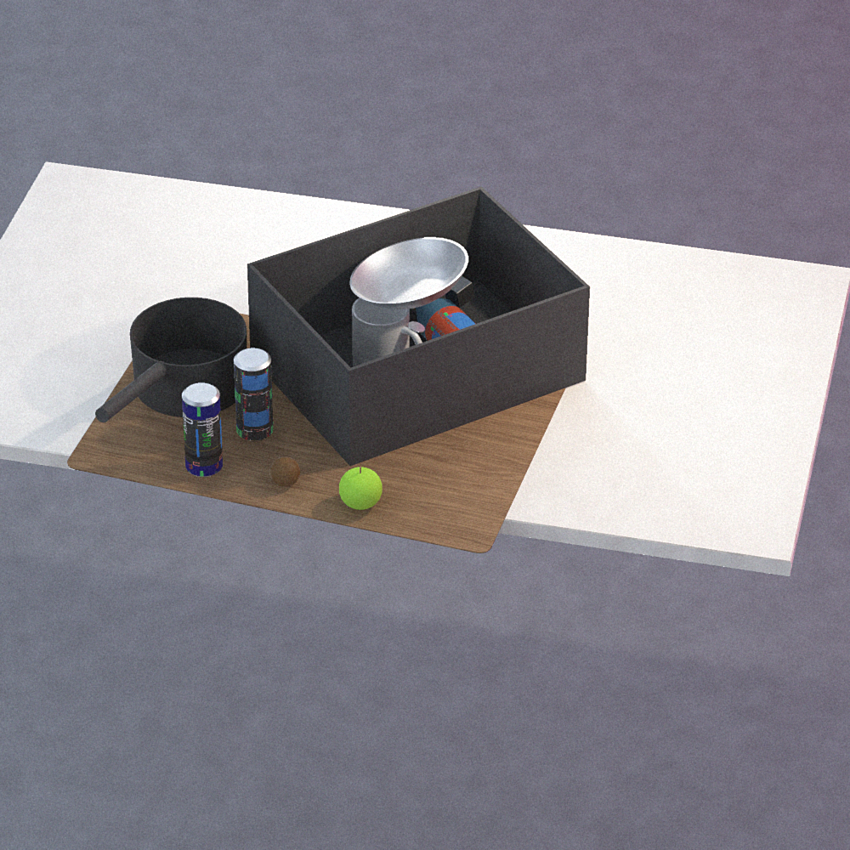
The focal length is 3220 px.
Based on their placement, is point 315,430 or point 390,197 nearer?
point 315,430

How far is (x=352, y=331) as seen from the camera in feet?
15.527

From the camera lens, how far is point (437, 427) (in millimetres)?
4634

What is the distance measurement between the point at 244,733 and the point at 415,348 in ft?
3.369

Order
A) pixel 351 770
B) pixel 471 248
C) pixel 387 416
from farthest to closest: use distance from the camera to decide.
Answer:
pixel 351 770
pixel 471 248
pixel 387 416

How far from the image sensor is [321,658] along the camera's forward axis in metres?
5.441

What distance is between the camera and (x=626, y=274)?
4961 mm

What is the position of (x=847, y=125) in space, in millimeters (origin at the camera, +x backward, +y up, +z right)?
(-6760, 629, 886)

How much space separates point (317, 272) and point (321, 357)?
24.5 cm

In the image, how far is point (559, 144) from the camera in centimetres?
669.5

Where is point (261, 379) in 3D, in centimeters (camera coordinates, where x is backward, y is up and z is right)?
(-455.7, 6.4, -23.2)

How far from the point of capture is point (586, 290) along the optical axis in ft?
15.226

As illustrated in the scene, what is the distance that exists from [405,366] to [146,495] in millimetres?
1352

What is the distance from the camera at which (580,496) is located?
4535 millimetres

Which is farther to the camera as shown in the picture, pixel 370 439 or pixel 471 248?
pixel 471 248

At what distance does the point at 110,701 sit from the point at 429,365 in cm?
110.1

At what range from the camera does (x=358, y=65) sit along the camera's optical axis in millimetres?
6939
